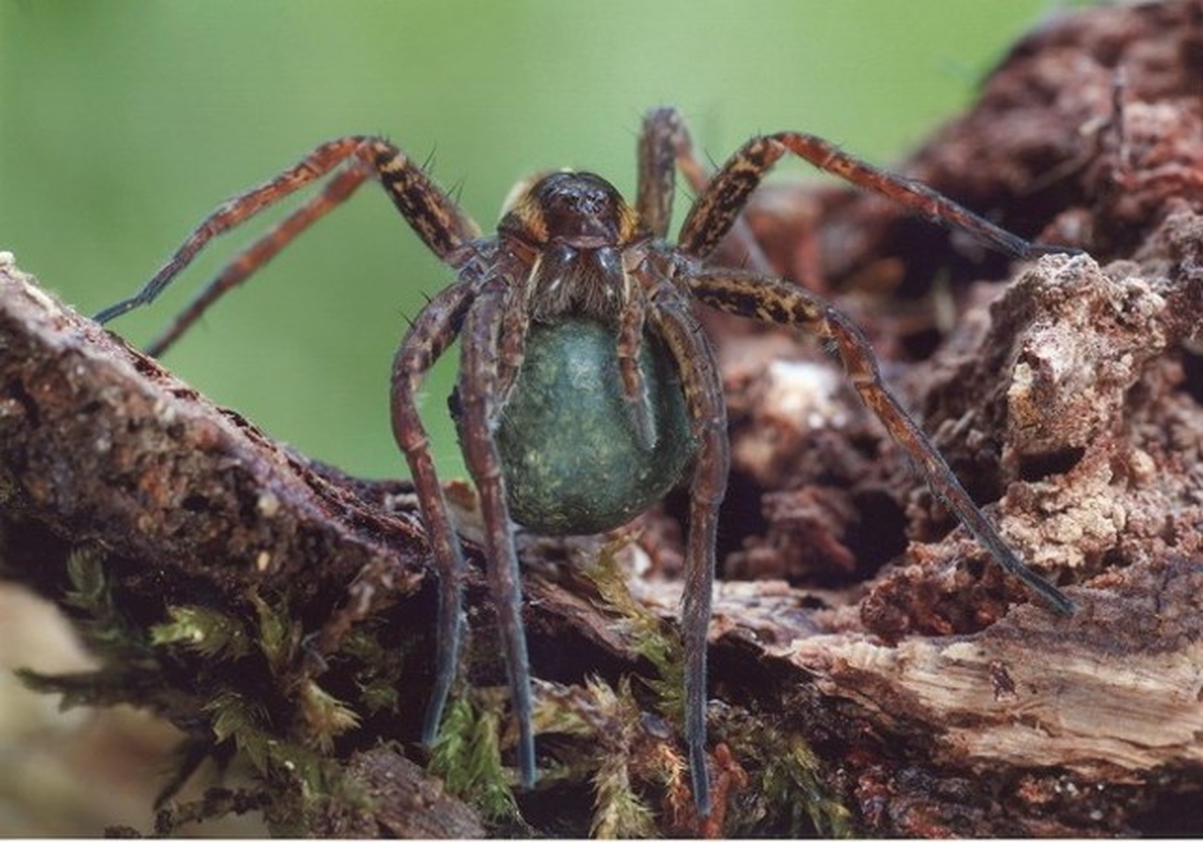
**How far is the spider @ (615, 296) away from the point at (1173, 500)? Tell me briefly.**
roughly 1.0 inches

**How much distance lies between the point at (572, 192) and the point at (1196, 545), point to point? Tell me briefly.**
About 1.2 inches, straight-line.

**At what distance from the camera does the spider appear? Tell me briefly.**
About 3.0 inches.

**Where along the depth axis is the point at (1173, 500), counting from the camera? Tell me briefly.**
Roughly 3.0 inches.

